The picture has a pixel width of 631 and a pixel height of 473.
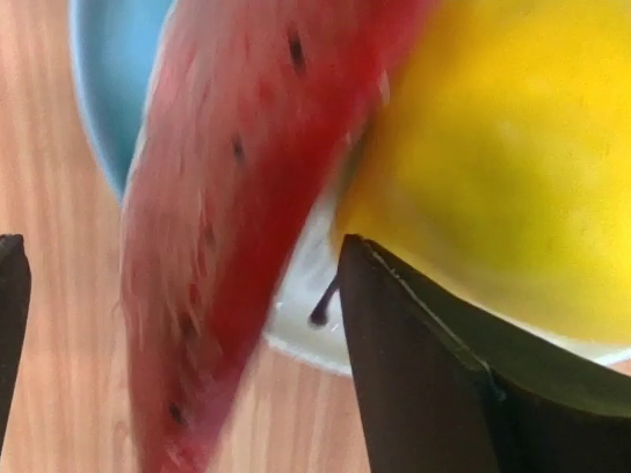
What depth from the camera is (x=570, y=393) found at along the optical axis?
78 mm

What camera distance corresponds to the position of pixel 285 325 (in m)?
0.213

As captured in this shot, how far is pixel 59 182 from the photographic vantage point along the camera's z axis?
0.188 meters

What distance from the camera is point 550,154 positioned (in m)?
0.140

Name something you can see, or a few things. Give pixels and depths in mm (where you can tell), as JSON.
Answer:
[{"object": "smooth glossy yellow fruit", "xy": [584, 152], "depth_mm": 140}, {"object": "red seeded watermelon slice", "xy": [272, 100]}]

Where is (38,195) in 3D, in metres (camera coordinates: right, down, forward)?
(-0.073, -0.011, 0.189)

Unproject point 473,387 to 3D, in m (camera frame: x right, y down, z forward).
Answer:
(0.016, 0.015, 0.083)

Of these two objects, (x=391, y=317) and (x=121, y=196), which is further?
(x=121, y=196)

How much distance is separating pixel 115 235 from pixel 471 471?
0.450ft

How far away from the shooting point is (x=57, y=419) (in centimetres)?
23.6

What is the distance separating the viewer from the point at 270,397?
0.802ft

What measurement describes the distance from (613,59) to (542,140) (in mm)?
19

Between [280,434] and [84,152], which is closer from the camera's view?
[84,152]

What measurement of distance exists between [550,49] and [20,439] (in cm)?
19.8

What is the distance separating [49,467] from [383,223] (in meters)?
0.158

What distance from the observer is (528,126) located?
138mm

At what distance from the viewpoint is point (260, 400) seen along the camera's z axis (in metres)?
0.245

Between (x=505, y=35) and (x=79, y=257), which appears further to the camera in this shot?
(x=79, y=257)
